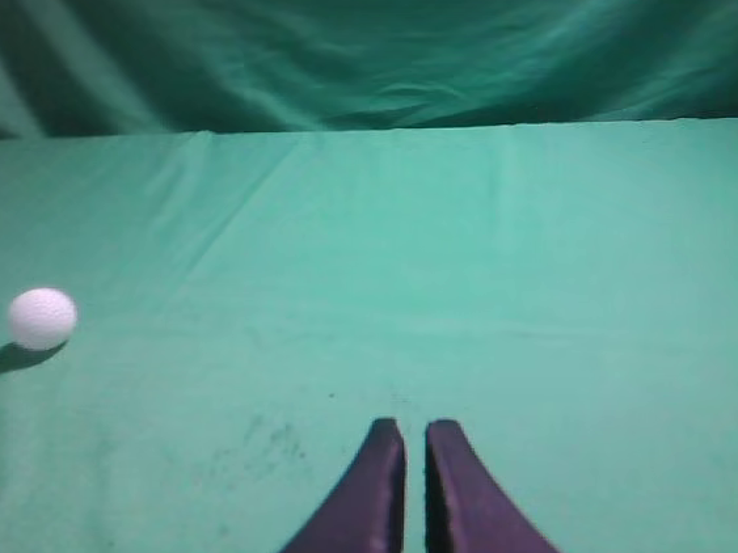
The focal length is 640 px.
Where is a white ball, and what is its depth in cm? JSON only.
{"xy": [42, 313], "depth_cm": 41.0}
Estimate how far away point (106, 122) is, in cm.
78.2
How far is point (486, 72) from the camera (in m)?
0.682
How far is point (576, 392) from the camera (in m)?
0.346
